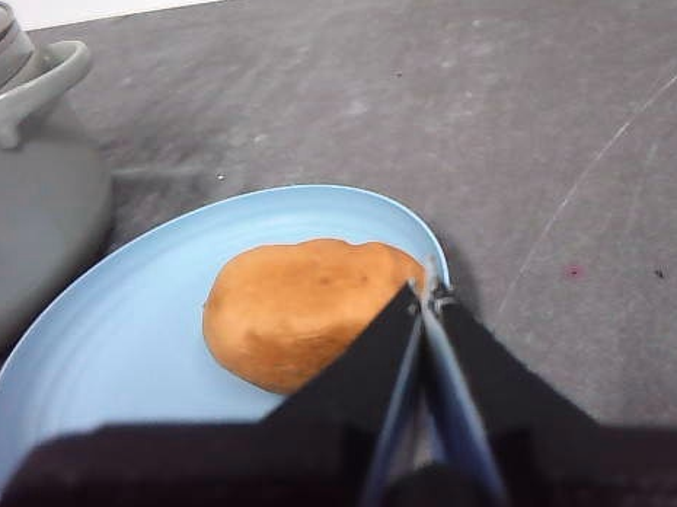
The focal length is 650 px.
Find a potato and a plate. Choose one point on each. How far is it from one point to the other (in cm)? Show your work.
Potato: at (305, 312), depth ≈ 24.2 cm
Plate: at (108, 332), depth ≈ 32.2 cm
Offset across the image ≈ 11.3 cm
Depth offset = 32.2 - 24.2 = 8.0 cm
Distance = √(offset across the image² + depth offset²) = √(11.3² + 8.0²) = 13.8 cm
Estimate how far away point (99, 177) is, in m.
0.38
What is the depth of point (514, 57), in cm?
50.9
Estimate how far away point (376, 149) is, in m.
0.44
